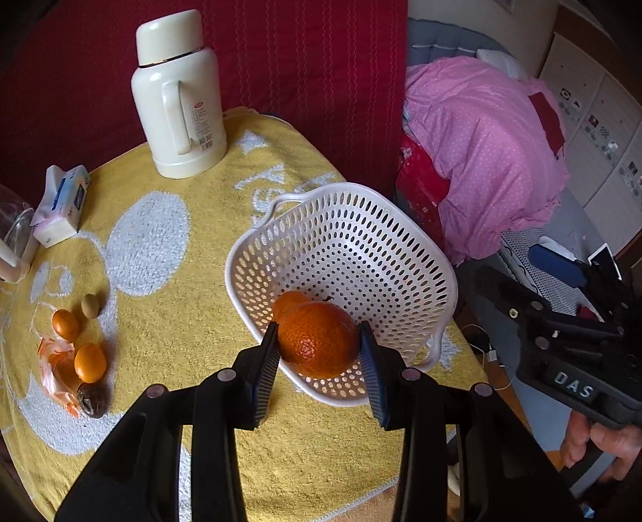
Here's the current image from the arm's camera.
The spot at (193, 103) is how far from the camera?
0.230 m

The spot at (519, 292) is how far from the camera?
0.097 m

The spot at (507, 331) is how far from the camera?
0.863 m

The spot at (378, 135) is how far from the camera?
0.968 m

The spot at (149, 341) is how far from the camera?
0.205 m

The spot at (352, 361) is how far from the camera?
0.106 m

How far off is the spot at (193, 337) from whoever took this picture?
0.216 m

The spot at (193, 337) is how far from the spot at (352, 361)?
0.181 m

